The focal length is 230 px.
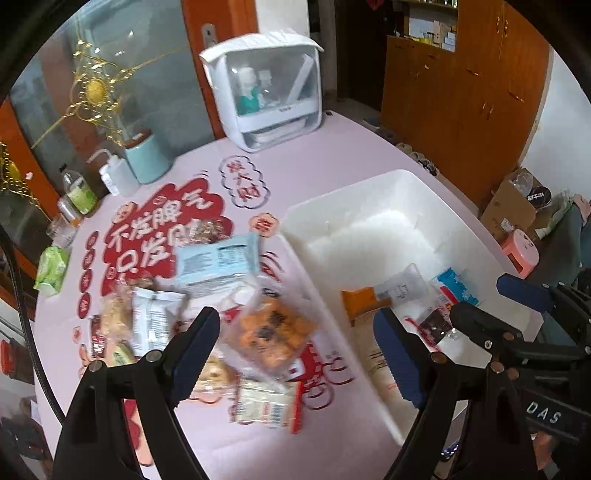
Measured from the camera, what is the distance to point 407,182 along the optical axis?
1.108 feet

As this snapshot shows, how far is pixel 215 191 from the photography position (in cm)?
47.1

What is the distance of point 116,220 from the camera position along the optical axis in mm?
462

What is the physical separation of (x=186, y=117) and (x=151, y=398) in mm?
737

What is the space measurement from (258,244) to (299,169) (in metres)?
0.229

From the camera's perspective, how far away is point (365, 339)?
26.3cm

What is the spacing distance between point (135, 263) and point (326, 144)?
1.756 feet

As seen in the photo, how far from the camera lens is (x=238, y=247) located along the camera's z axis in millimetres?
333

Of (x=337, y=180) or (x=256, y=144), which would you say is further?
(x=256, y=144)

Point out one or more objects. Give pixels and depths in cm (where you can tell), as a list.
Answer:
- white packet (155, 318): 25.9 cm
- green tissue pack (52, 271)
- small bottle (76, 194)
- squeeze bottle (115, 177): 45.6 cm
- teal cup (146, 162): 48.3 cm
- white bin (369, 188): 33.3 cm

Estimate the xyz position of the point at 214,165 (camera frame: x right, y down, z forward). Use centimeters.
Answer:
(-20.5, -22.0, 53.5)

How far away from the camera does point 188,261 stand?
0.337m

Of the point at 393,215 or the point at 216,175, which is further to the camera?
the point at 216,175

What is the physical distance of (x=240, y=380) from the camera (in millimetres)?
243

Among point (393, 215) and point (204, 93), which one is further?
point (204, 93)

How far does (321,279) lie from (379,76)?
2910 mm

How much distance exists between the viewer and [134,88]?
0.392m

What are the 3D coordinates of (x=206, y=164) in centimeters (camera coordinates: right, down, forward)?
(-23.2, -23.0, 54.5)
